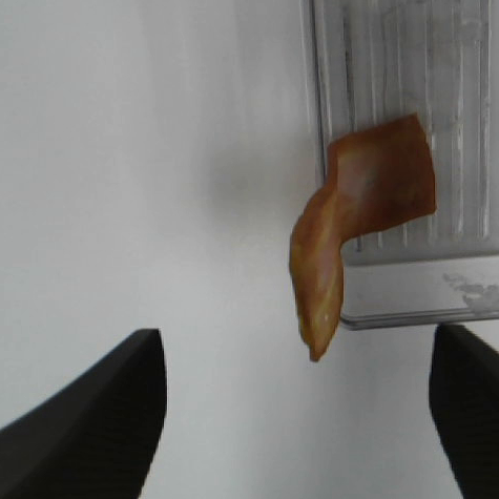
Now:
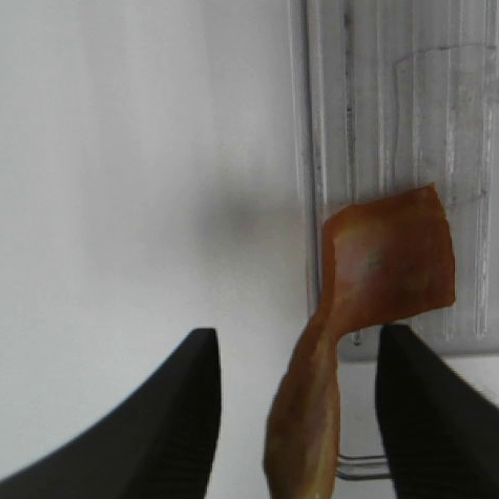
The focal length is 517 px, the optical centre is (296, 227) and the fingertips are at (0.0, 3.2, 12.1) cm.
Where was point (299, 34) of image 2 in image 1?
out of view
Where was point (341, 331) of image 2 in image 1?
[345, 236]
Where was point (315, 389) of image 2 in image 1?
[324, 237]
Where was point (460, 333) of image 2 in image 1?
[442, 239]
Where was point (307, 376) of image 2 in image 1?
[315, 219]
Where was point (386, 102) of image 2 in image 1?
[376, 48]
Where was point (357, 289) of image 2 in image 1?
[357, 202]
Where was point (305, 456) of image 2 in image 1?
[317, 277]
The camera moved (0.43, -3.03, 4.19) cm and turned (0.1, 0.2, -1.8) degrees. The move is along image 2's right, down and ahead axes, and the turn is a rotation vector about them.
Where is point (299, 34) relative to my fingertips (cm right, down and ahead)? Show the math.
In image 1: out of view, so can't triangulate
Depth ≈ 16.1 cm
Right of the camera = (x - centre x) · depth / focal length = (299 - 296) · 16.1 / 517 = 0.1 cm
Down from the camera = (y - centre y) · depth / focal length = (34 - 227) · 16.1 / 517 = -6.0 cm
Offset = (right, down, depth) - fingertips = (0.1, -6.0, 16.1) - (0.0, 3.2, 12.1) = (0.1, -9.2, 4.0) cm
Would closing now pinch that exact spot? no
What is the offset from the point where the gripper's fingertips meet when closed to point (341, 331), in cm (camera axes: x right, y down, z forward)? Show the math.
In image 1: (345, 236)
Lens distortion: small
With the camera's turn undone = (345, 236) rotated by (-0.1, -0.2, 1.8) degrees = (343, 238)
Disparity in y = 238 - 331 = -93 px
Pixels from centre = 238 - 227 = 11 px
Depth = (focal length · move down - pixels from centre · move ahead) / disparity = (517 · (-3.03) - 11 · 4.19) / (-93) = (-1566.51 - 46.09) / (-93) = -1612.6 / (-93) = 17.3 cm
Right of the camera = (x - centre x) · depth / focal length = (341 - 296) · 17.3 / 517 = 1.5 cm
Down from the camera = (y - centre y) · depth / focal length = (331 - 227) · 17.3 / 517 = 3.5 cm
Offset = (right, down, depth) - fingertips = (1.5, 3.5, 17.3) - (0.0, 3.2, 12.1) = (1.5, 0.3, 5.2) cm
Would closing now pinch that exact spot? no
